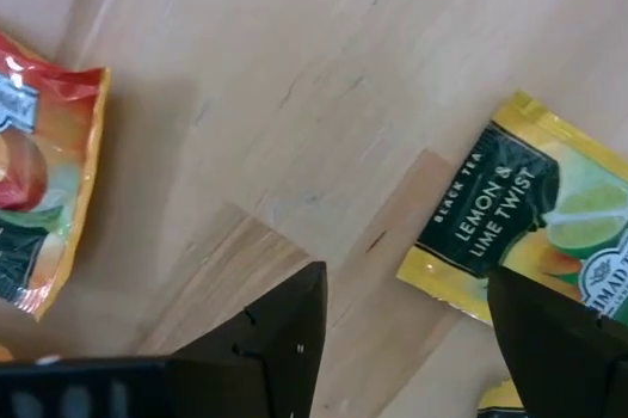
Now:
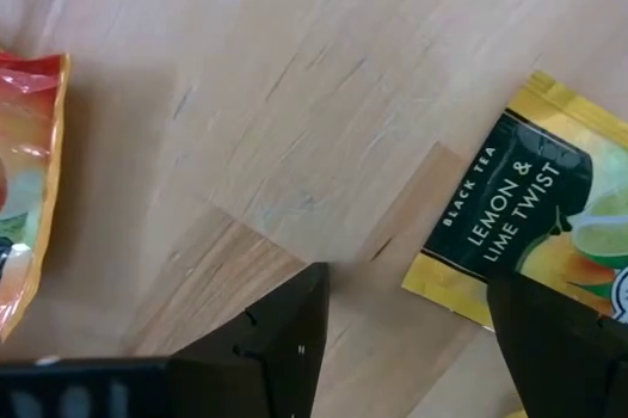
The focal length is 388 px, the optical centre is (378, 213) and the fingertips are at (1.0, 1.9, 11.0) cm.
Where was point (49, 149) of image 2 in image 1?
[86, 149]
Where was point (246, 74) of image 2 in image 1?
[259, 88]
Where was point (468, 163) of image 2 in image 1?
[456, 166]
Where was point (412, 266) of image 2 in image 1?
[406, 258]
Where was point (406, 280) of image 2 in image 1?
[400, 271]
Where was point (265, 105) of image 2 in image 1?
[276, 114]
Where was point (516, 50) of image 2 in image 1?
[497, 73]
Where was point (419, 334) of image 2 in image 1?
[410, 320]
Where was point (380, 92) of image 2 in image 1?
[376, 105]
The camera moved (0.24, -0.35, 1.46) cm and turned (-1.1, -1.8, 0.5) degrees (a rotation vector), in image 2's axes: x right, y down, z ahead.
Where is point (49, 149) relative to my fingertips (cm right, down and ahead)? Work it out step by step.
In image 1: (86, 149)
Lens distortion: small
With the camera's turn undone = (86, 149) rotated by (1.1, 1.8, -0.5) degrees = (103, 145)
Parallax in x = 103 - 49 = 54 px
Pixels from centre = 103 - 378 = -275 px
Depth = (focal length × move right - pixels from centre × move ahead) / parallax = (388 × 0.24 - (-275) × 1.46) / 54 = (93.12 - (-401.5)) / 54 = 494.62 / 54 = 9.2 cm
Right of the camera = (x - centre x) × depth / focal length = (49 - 378) × 9.2 / 388 = -7.8 cm
Down from the camera = (y - centre y) × depth / focal length = (149 - 213) × 9.2 / 388 = -1.5 cm
From the fingertips = (right, down, depth) - fingertips = (-7.8, -1.5, 9.2) - (1.0, 1.9, 11.0) = (-8.8, -3.4, -1.8) cm
If I closed now, would that point be between the fingertips? no
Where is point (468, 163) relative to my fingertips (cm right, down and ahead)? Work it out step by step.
In image 1: (456, 166)
Lens distortion: small
With the camera's turn undone = (456, 166) rotated by (1.1, 1.8, -0.5) degrees = (469, 157)
Parallax in y = 157 - 163 = -6 px, too small to triangulate
Depth ≈ 10.0 cm
Right of the camera = (x - centre x) × depth / focal length = (468 - 378) × 10.0 / 388 = 2.3 cm
Down from the camera = (y - centre y) × depth / focal length = (163 - 213) × 10.0 / 388 = -1.3 cm
From the fingertips = (right, down, depth) - fingertips = (2.3, -1.3, 10.0) - (1.0, 1.9, 11.0) = (1.3, -3.2, -1.0) cm
If I closed now, would that point be between the fingertips? no
